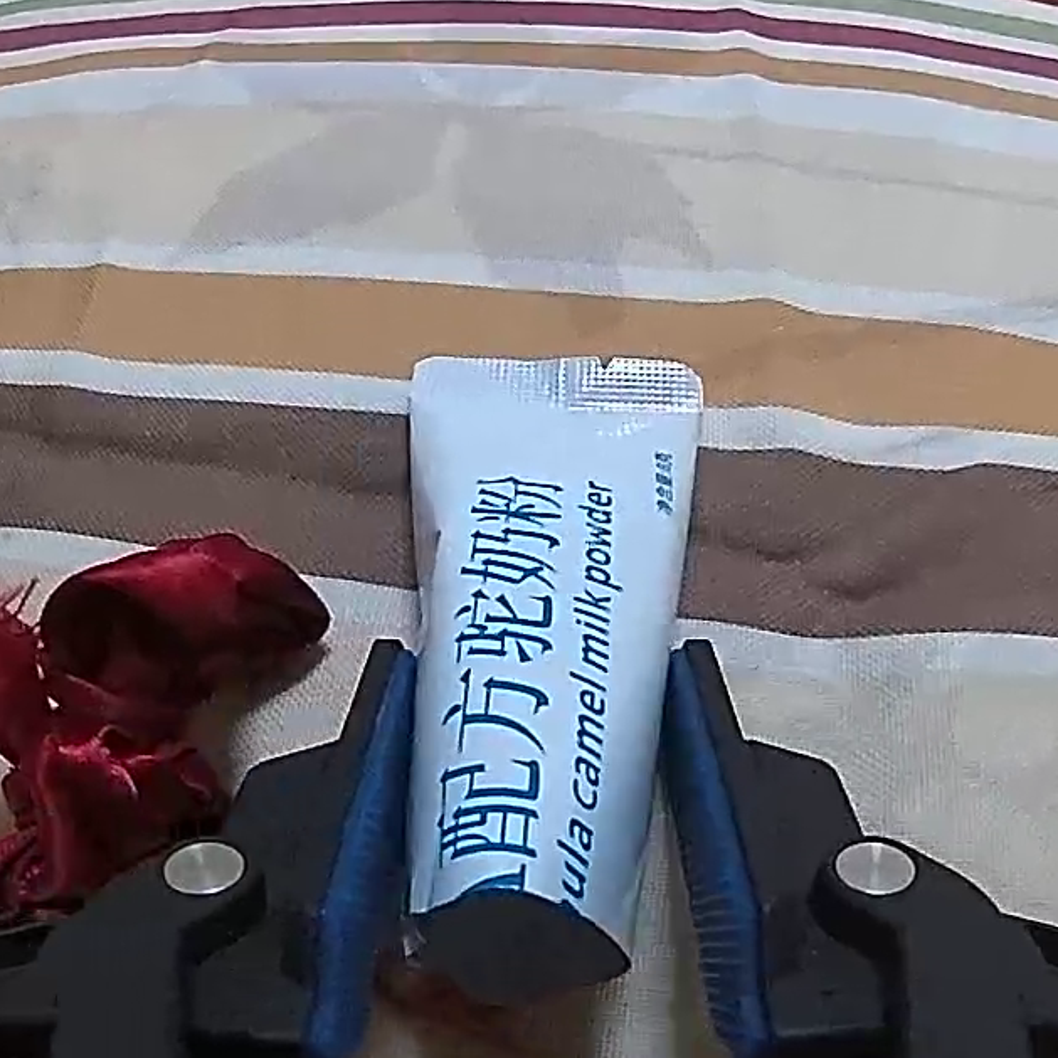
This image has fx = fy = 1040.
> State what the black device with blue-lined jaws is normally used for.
Gripping and picking up objects
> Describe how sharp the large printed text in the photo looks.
Fairly sharp and readable
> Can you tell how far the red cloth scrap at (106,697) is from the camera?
0.105 m.
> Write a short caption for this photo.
Gripper around a camel milk powder sachet
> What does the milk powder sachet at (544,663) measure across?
0.027 m.
